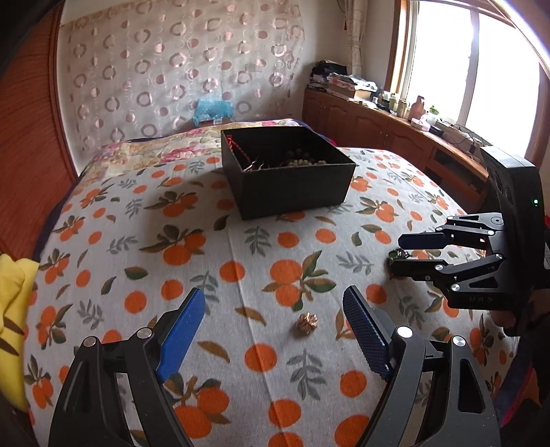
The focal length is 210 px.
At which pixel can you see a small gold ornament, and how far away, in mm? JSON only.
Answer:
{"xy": [305, 324], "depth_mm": 138}

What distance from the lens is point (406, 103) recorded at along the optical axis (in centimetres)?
119.3

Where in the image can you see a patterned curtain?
(179, 62)

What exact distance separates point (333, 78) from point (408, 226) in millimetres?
1870

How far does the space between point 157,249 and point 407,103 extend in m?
1.879

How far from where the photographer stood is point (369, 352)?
0.075m

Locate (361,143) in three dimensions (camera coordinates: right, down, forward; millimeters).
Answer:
(697, -725, 1497)

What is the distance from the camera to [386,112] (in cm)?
127.2

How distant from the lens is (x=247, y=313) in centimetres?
14.5

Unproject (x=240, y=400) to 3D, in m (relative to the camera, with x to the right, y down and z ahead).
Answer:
(-0.021, 0.103, 0.100)

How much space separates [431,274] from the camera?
0.459 ft

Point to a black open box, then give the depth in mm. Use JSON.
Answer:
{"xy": [287, 172], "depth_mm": 187}

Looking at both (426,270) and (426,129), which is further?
(426,129)

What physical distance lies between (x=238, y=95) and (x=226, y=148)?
1937 mm

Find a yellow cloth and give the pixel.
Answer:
[14, 309]

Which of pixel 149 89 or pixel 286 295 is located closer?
pixel 286 295

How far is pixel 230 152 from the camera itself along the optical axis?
0.682ft

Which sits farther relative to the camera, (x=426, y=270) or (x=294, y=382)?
(x=426, y=270)

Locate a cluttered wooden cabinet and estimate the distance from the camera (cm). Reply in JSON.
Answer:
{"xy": [395, 120], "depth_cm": 112.3}

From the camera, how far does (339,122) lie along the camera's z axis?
1.626 meters

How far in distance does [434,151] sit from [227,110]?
1723 millimetres

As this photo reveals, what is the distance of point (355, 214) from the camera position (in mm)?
238
